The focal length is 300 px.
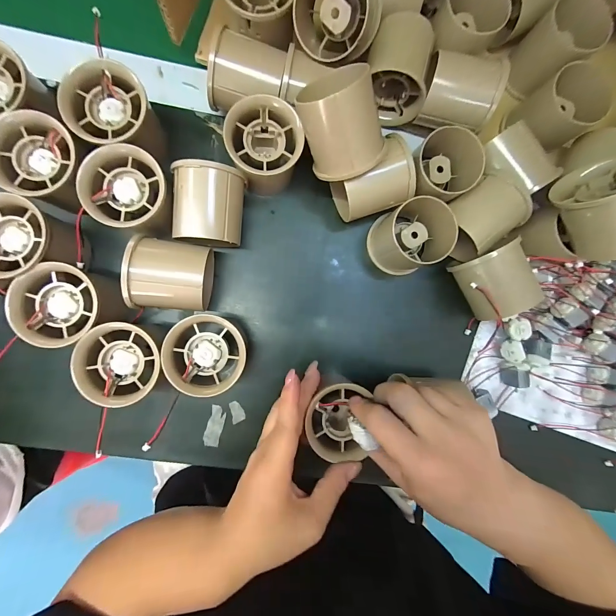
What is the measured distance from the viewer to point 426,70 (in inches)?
8.76

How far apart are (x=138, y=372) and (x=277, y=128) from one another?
0.200 meters

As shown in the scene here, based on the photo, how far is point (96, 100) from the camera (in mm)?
202

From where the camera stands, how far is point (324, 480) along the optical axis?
0.678 feet

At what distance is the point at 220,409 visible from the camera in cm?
25.5

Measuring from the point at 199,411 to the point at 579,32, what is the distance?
17.19 inches

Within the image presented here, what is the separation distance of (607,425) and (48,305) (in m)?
0.475

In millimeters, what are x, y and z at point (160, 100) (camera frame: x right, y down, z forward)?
(-124, -175, 246)

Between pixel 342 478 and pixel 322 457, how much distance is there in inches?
0.72

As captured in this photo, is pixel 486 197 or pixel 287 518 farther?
pixel 486 197

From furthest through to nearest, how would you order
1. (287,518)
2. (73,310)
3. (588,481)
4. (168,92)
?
(588,481)
(168,92)
(73,310)
(287,518)

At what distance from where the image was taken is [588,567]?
20.0 centimetres

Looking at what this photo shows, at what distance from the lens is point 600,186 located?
21.2 cm

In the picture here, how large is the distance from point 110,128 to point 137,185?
0.043 m

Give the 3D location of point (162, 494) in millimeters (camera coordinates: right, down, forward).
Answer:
(-195, 249, 401)

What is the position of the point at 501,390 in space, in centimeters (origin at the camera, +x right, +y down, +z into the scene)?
(17.7, 7.6, 27.9)

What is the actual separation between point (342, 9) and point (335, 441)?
0.988ft

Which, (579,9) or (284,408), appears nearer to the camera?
(284,408)

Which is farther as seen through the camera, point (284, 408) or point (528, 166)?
point (528, 166)

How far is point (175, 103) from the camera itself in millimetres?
249

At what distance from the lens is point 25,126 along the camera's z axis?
19.5 centimetres

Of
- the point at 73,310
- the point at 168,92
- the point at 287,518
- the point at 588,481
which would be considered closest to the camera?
the point at 287,518

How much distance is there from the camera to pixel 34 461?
0.447m
